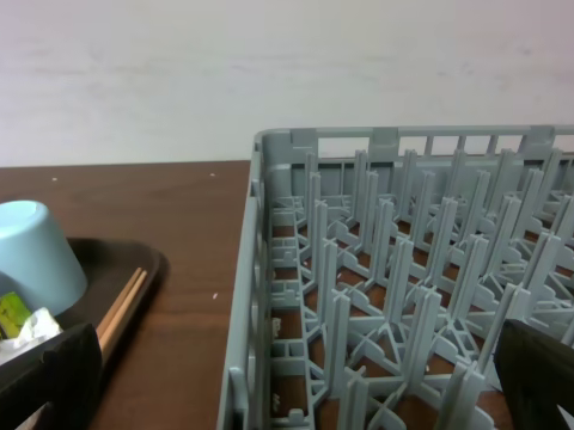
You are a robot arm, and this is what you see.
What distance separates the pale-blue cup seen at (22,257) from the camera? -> About 30 centimetres.
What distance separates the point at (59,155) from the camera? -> About 60 centimetres.
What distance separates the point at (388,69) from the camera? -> About 55 centimetres.
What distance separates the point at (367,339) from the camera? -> About 29 centimetres.
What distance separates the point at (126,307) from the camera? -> About 32 centimetres.
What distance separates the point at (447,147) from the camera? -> About 51 centimetres.
